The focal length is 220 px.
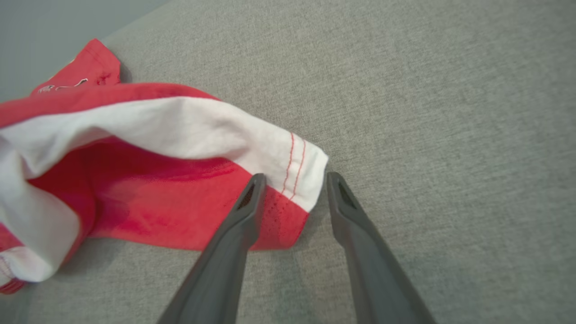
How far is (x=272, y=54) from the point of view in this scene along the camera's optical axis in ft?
0.524

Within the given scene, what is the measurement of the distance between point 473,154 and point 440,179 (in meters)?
0.020

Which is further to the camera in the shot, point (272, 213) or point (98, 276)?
point (98, 276)

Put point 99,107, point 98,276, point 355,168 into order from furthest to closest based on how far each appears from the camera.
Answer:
point 98,276, point 355,168, point 99,107

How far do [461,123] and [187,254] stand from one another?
0.524 ft

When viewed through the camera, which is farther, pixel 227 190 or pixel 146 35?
pixel 146 35

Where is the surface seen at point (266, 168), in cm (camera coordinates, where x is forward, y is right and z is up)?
(10.6, -1.0, -0.4)

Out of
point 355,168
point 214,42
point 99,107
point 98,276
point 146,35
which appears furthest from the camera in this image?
point 146,35

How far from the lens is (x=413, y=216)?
0.099 meters

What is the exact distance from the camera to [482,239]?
89mm

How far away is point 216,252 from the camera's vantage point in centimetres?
6.9

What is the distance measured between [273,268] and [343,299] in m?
0.034

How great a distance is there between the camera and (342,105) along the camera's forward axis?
127mm

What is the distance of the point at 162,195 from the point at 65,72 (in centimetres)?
24.4

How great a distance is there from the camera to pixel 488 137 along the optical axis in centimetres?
10.1

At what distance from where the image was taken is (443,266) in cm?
9.0

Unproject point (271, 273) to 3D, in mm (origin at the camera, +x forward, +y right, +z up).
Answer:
(108, -8, -55)

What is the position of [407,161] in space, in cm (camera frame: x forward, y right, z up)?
(10.7, 5.8, 0.0)

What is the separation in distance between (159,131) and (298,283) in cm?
9.3

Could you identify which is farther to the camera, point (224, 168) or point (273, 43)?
point (273, 43)

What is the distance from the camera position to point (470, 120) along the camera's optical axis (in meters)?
0.106

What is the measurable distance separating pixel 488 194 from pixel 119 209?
0.199m

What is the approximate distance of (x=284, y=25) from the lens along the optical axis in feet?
0.553
